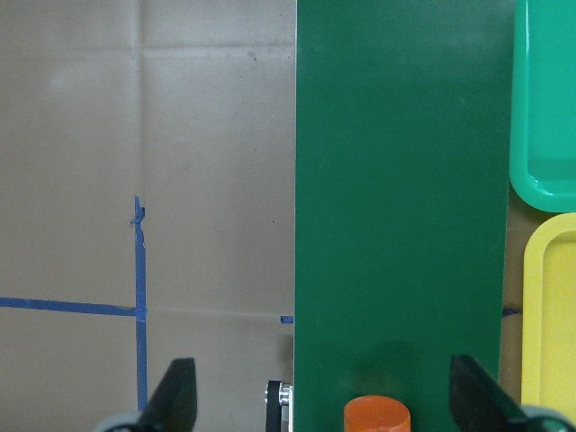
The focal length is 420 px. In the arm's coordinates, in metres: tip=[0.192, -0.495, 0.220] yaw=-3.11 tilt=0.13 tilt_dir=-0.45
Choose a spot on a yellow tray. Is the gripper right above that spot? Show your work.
Yellow tray: pixel (549, 328)
Where the gripper would land: (329, 288)
Offset right in the image ≈ 0.187 m
Offset up in the image ≈ -0.050 m
Image right, in the arm's axes = (cos(yaw), sin(yaw)) = (cos(-3.11), sin(-3.11)) = (-1.000, -0.032)
Image up, in the arm's axes = (-sin(yaw), cos(yaw)) = (0.032, -1.000)
Move = offset right * image right + offset up * image up = 0.187 * (-1.000, -0.032) + (-0.050) * (0.032, -1.000) = (-0.189, 0.044) m
New position = tip + move = (0.192, -0.495) + (-0.189, 0.044) = (0.003, -0.451) m
Distance to move = sqrt((-0.189)^2 + 0.044^2) = 0.194 m
Lined up (within 0.02 m)? 0.194 >= 0.02, so no
